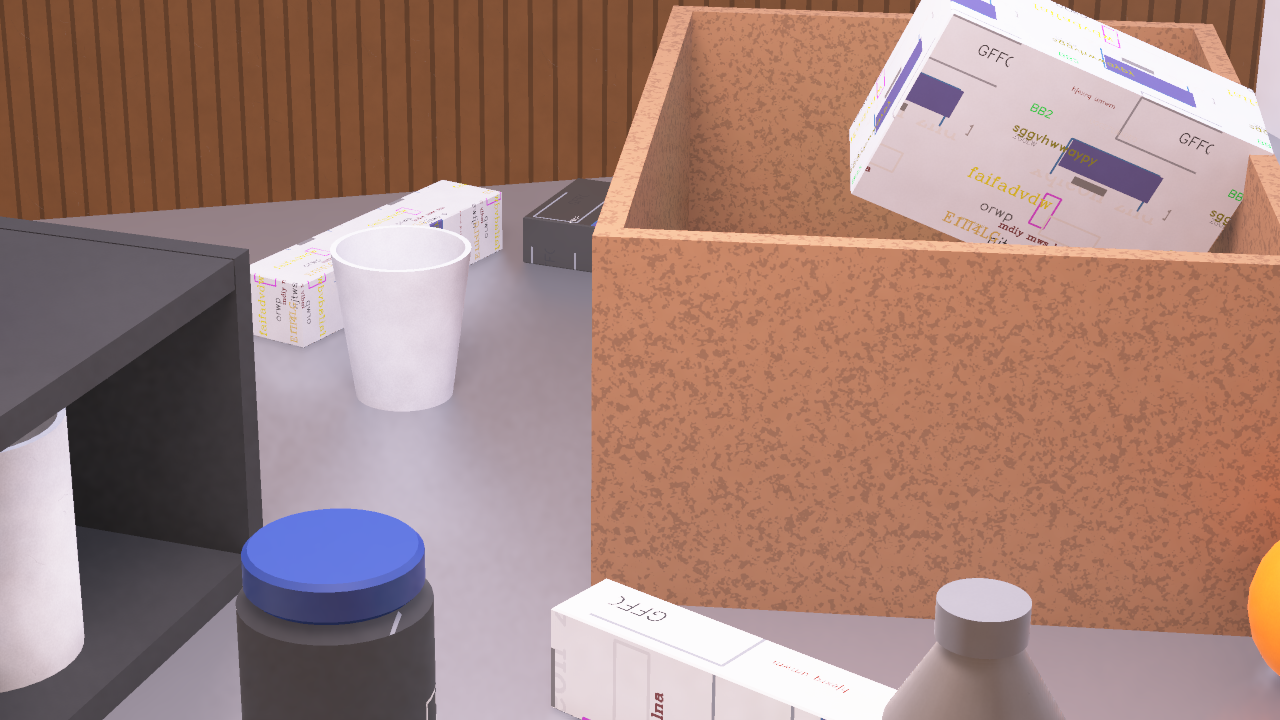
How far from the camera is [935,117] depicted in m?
1.14

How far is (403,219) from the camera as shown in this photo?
1.46 metres

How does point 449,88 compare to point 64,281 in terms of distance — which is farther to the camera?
point 449,88

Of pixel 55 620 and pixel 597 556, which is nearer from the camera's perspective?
pixel 55 620

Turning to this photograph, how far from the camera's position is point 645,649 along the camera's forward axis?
0.96 m

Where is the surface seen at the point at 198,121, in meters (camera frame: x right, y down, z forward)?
(-0.666, -0.360, 3.733)

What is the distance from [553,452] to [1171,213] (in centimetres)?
32.4

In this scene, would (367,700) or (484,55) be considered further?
(484,55)

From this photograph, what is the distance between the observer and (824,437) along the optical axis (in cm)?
105.2

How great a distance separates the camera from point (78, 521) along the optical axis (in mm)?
1124

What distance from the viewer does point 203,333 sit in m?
1.06

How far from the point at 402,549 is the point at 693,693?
0.17 meters

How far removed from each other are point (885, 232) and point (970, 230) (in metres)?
0.25

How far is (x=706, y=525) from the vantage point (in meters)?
1.07

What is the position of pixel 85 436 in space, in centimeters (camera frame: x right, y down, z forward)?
(-24.8, 3.4, 110.6)

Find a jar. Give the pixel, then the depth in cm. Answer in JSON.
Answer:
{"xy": [336, 620], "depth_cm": 80.5}

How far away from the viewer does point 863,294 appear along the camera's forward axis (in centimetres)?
102.6

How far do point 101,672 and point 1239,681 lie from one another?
46.9 centimetres
